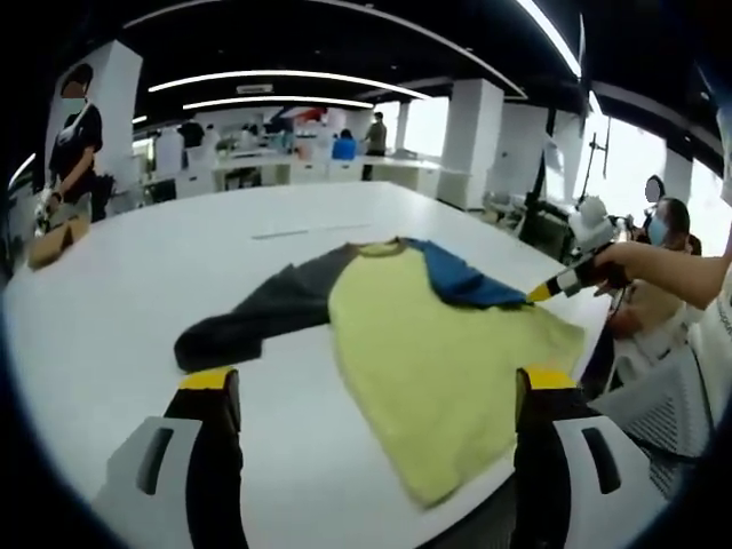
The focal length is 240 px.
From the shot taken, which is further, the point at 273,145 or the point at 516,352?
the point at 273,145

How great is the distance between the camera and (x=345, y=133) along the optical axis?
3856 mm

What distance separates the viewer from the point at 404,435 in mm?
174

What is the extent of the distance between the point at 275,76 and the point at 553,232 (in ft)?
20.12

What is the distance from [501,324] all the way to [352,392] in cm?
23.5

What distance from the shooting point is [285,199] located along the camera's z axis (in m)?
0.78

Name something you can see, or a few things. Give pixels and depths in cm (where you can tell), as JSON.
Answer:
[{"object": "person", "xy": [71, 137]}, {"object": "brown box", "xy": [52, 239]}, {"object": "blue sleeve", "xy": [463, 280], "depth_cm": 38.2}, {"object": "white table", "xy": [103, 286]}, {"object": "dark grey sleeve", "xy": [263, 313], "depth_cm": 26.9}]

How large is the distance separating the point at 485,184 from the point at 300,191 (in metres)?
4.30

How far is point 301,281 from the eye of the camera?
356 millimetres

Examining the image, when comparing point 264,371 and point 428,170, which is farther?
point 428,170

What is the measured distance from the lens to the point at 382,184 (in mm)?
1179

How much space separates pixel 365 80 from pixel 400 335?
5.93m

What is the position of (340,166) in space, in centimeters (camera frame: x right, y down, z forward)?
(-37.4, -108.2, 237.6)

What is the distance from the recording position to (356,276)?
1.288 ft

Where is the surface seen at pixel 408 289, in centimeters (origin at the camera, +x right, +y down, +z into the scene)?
(5.1, 3.2, 37.5)

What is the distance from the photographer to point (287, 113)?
5260mm

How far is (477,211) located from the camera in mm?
4164

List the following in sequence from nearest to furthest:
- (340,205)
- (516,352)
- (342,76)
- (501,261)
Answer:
(516,352), (501,261), (340,205), (342,76)
